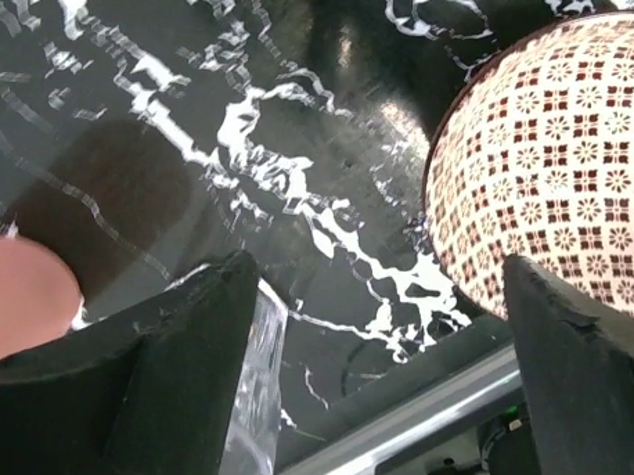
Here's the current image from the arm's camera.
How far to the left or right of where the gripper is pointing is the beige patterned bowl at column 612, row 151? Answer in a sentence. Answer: With respect to the gripper tips, the lateral displacement of the beige patterned bowl at column 612, row 151 is 3.7 inches right.
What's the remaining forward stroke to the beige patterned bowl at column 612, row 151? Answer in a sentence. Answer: Along the tool axis, the beige patterned bowl at column 612, row 151 sits beyond the tool tip by 2.9 inches.
